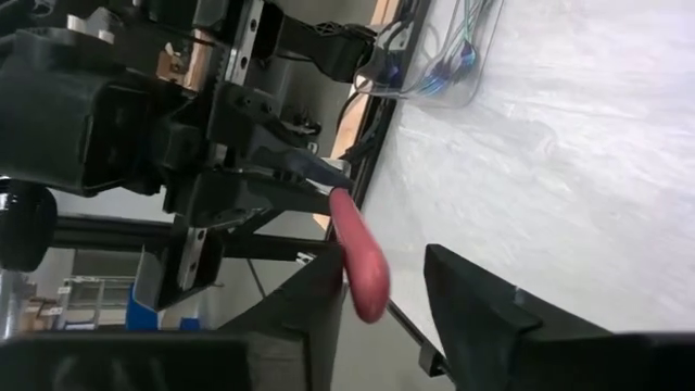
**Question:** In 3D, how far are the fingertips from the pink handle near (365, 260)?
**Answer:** About 9 mm.

